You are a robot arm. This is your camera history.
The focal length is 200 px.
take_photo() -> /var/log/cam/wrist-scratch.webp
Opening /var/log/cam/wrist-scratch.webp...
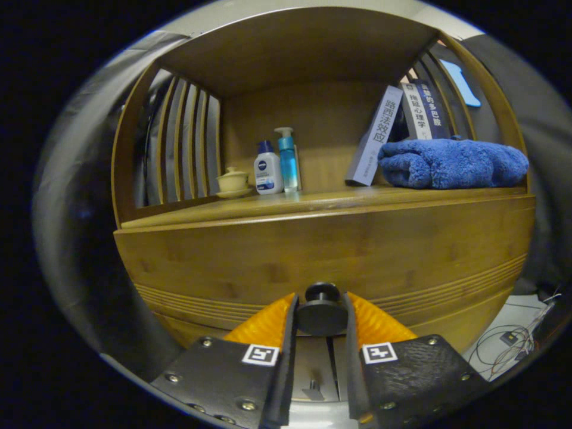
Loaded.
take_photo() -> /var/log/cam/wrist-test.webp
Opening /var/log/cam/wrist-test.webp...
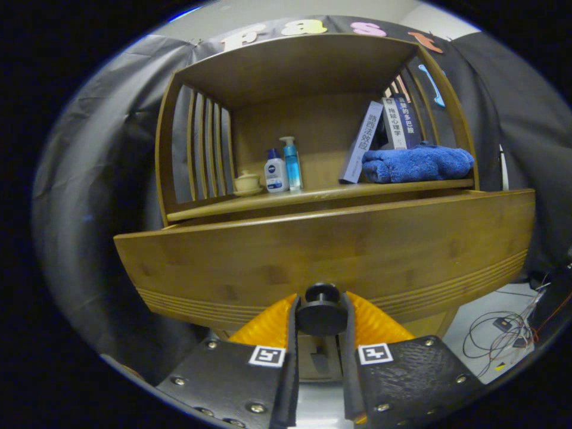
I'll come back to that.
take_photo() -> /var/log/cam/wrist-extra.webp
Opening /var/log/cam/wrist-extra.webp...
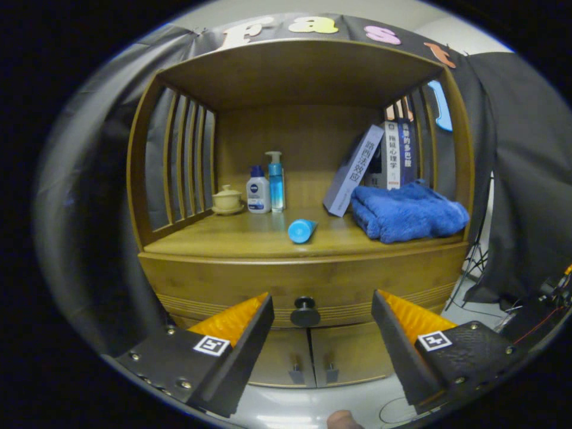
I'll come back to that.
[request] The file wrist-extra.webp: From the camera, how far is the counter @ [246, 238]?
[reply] Approximately 0.328 m
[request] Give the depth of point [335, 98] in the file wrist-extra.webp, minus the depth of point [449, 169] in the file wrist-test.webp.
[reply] 0.298 m
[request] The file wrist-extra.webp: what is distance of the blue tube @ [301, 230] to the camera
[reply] Approximately 0.284 m
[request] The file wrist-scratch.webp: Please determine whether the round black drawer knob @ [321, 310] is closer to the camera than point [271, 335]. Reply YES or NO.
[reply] NO
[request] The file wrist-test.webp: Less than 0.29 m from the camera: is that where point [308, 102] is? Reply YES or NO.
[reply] NO
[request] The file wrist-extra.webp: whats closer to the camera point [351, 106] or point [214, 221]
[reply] Point [214, 221]
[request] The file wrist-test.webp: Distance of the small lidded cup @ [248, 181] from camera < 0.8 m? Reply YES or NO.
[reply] YES
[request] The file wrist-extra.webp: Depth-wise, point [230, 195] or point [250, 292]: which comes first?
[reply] Point [250, 292]
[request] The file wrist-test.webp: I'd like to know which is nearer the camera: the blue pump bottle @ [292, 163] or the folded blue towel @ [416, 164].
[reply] The folded blue towel
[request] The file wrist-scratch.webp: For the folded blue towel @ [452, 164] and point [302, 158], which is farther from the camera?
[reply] Point [302, 158]
